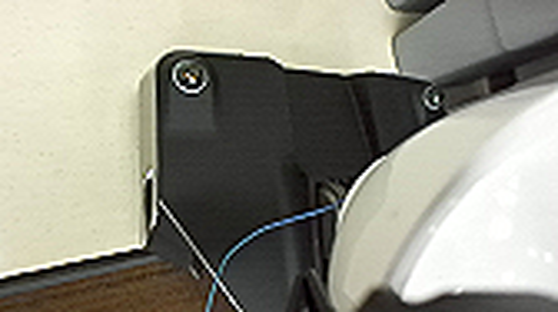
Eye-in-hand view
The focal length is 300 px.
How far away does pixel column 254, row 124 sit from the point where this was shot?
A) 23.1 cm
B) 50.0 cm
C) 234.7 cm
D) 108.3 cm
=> B) 50.0 cm
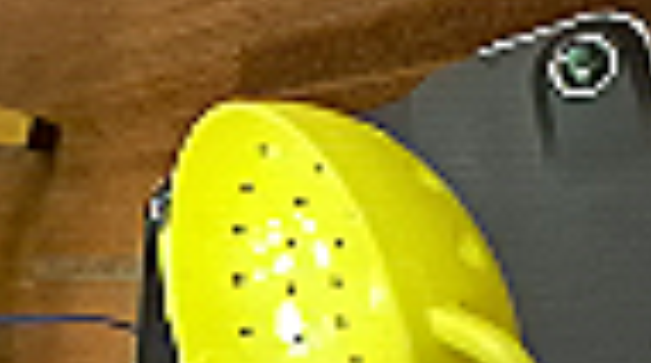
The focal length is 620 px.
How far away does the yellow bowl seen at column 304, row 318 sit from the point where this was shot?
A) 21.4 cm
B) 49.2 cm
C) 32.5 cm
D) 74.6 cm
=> A) 21.4 cm
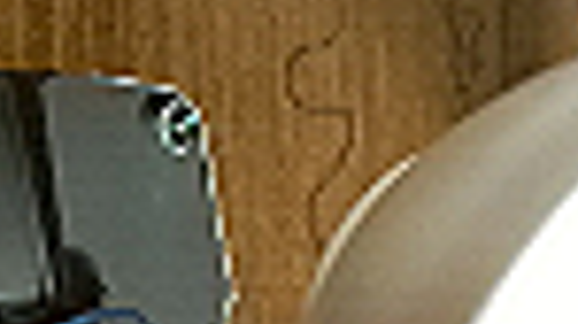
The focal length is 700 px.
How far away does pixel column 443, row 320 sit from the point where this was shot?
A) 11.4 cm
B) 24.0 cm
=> A) 11.4 cm
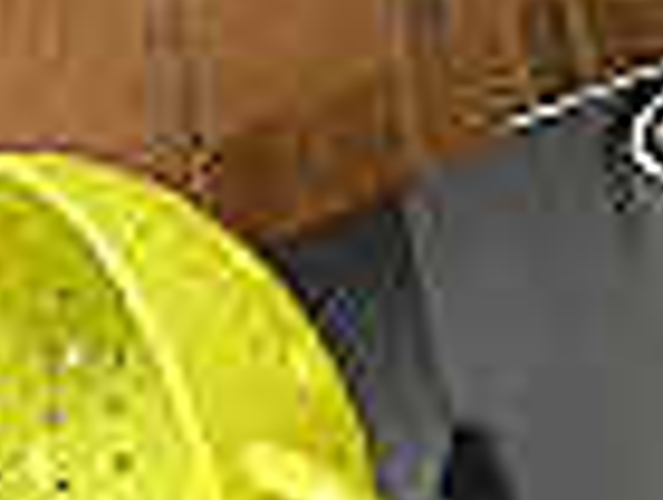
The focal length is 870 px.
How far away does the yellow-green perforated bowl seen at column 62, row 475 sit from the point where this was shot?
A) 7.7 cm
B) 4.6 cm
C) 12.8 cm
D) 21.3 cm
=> D) 21.3 cm
